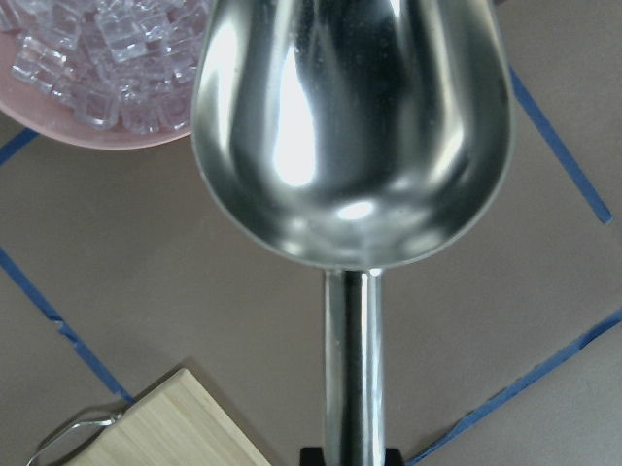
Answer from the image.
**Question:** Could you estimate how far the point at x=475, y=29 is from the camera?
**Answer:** 0.143m

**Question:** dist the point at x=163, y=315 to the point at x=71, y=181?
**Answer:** 0.126m

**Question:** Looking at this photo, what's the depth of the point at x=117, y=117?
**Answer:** 0.281m

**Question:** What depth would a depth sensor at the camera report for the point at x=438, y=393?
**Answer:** 0.372m

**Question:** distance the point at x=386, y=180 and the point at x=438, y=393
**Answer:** 0.293m

